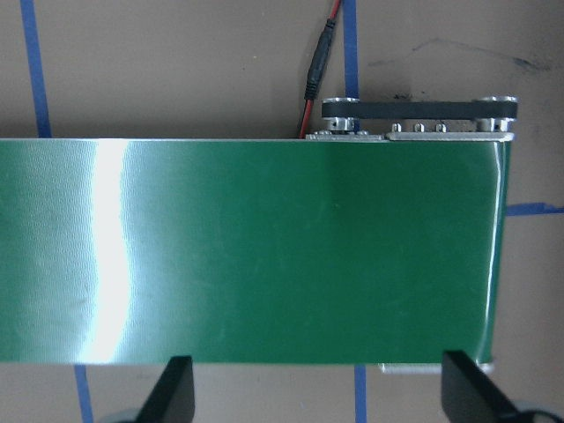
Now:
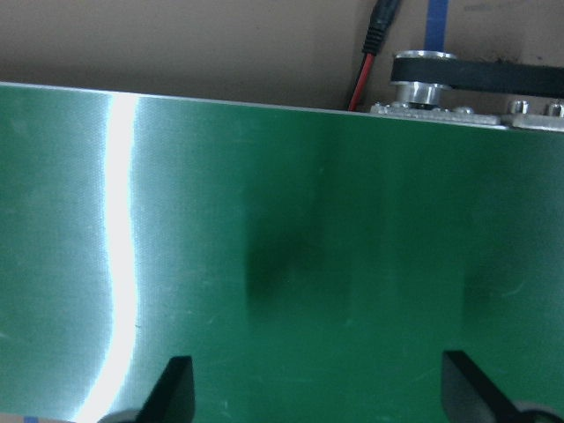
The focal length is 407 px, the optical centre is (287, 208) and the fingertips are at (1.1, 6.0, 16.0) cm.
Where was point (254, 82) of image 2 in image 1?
[233, 123]
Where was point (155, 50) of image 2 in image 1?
[164, 107]
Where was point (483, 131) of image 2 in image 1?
[374, 145]
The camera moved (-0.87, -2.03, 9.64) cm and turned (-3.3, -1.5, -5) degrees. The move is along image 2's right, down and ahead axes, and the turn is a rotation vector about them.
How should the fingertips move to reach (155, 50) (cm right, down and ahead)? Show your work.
In image 1: (164, 107)
Lens distortion: small
Corrected for the turn = (164, 107) rotated by (3.3, 1.5, 5) degrees = (184, 73)
Shift in x = 184 - 155 = 29 px
Pixels from centre = 184 - 287 = -103 px
Depth = (focal length * move right - pixels from centre * move ahead) / shift = (407 * (-0.87) - (-103) * 9.64) / 29 = (-354.09 - (-992.92)) / 29 = 638.83 / 29 = 22.0 cm
Right of the camera = (x - centre x) * depth / focal length = (155 - 287) * 22.0 / 407 = -7.1 cm
Down from the camera = (y - centre y) * depth / focal length = (50 - 208) * 22.0 / 407 = -8.5 cm
Offset = (right, down, depth) - fingertips = (-7.1, -8.5, 22.0) - (1.1, 6.0, 16.0) = (-8.2, -14.5, 6.0) cm
Between the fingers? no
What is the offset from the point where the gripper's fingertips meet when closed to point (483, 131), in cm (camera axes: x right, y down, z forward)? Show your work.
In image 1: (374, 145)
Lens distortion: small
Corrected for the turn = (374, 145) rotated by (3.3, 1.5, 5) degrees = (392, 129)
Shift in x = 392 - 483 = -91 px
Pixels from centre = 392 - 287 = 105 px
Depth = (focal length * move right - pixels from centre * move ahead) / shift = (407 * (-0.87) - 105 * 9.64) / (-91) = (-354.09 - 1012.2) / (-91) = -1366.29 / (-91) = 15.0 cm
Right of the camera = (x - centre x) * depth / focal length = (483 - 287) * 15.0 / 407 = 7.2 cm
Down from the camera = (y - centre y) * depth / focal length = (131 - 208) * 15.0 / 407 = -2.8 cm
Offset = (right, down, depth) - fingertips = (7.2, -2.8, 15.0) - (1.1, 6.0, 16.0) = (6.1, -8.8, -1.0) cm
Between the fingers? no
